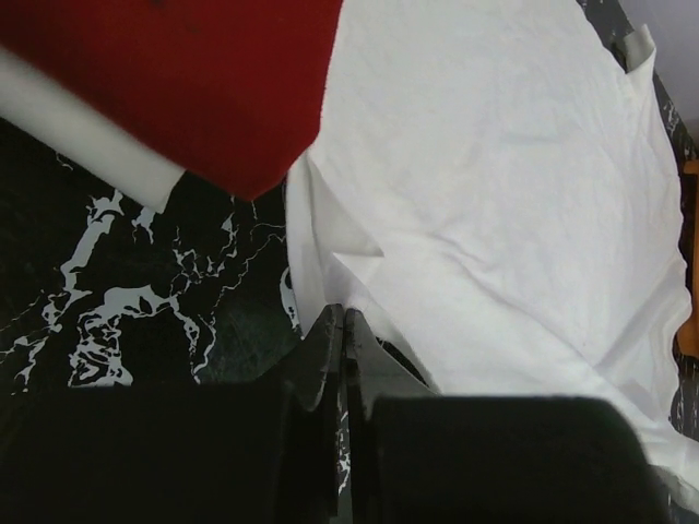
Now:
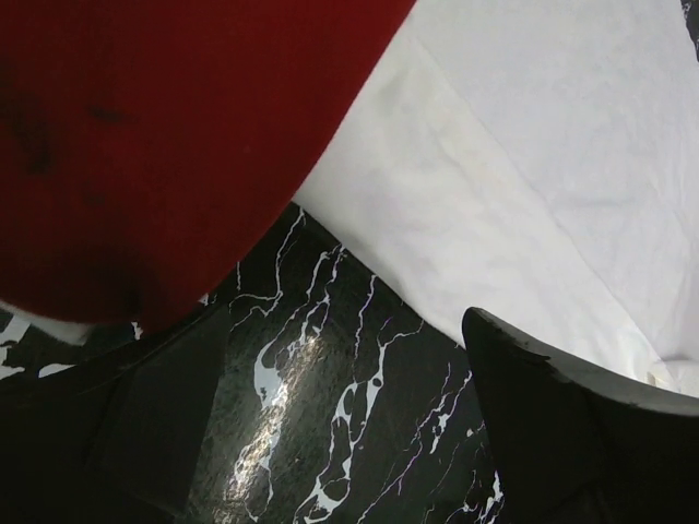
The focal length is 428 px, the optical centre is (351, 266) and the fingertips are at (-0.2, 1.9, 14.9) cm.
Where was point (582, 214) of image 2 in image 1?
[526, 150]
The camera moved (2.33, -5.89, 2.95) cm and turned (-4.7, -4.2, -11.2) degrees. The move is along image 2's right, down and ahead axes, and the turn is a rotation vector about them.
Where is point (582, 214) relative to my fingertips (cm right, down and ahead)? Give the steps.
Match in image 1: (526, 150)
Lens distortion: small
Without the rotation = (526, 150) rotated by (4.7, 4.2, 11.2) degrees = (593, 149)
Disparity in y = 149 - 214 = -65 px
Pixels from centre = 149 - 266 = -117 px
Depth = (focal length × move down - pixels from centre × move ahead) / disparity = (428 × (-5.89) - (-117) × 2.95) / (-65) = (-2520.92 - (-345.15)) / (-65) = -2175.77 / (-65) = 33.5 cm
Right of the camera ≈ 18.3 cm
Down from the camera ≈ -4.1 cm
Offset = (right, down, depth) - fingertips = (18.3, -4.1, 33.5) - (-0.2, 1.9, 14.9) = (18.5, -6.0, 18.6) cm
If I closed now, would that point be between the fingertips? no
